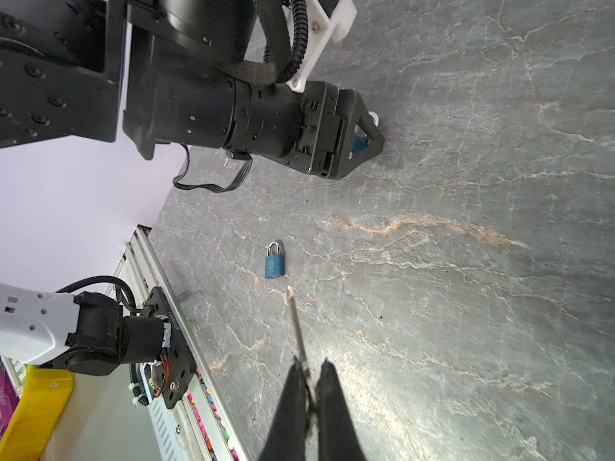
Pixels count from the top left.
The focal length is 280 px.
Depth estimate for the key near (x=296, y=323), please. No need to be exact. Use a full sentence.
The distance from the camera to the key near (x=296, y=323) comes out to 0.30 metres.

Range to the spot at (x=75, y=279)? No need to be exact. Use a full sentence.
The z-distance from the camera to the spot at (x=75, y=279) is 0.64 metres.

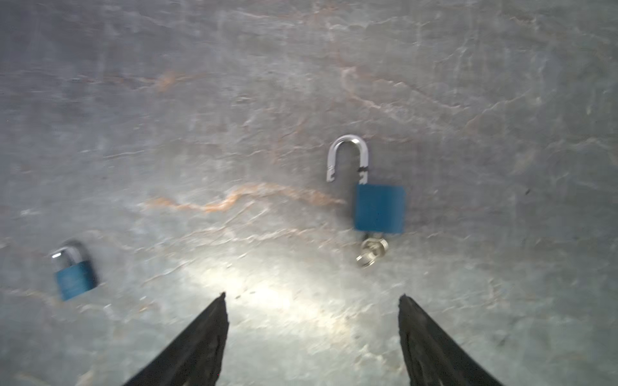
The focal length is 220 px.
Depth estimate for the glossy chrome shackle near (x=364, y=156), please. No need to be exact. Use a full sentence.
The distance from the camera to the glossy chrome shackle near (x=364, y=156) comes out to 0.18 metres.

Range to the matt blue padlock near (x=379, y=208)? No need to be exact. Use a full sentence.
The z-distance from the camera to the matt blue padlock near (x=379, y=208) is 0.17 metres.

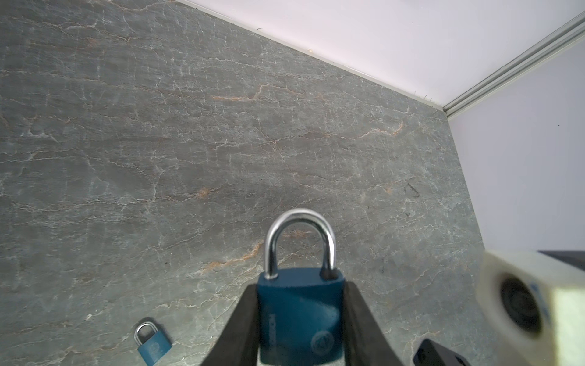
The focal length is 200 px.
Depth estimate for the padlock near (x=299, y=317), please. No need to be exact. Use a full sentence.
The distance from the camera to the padlock near (x=299, y=317) comes out to 0.08 metres.

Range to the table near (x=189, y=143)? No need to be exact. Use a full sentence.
The z-distance from the camera to the table near (x=189, y=143) is 0.33 metres.

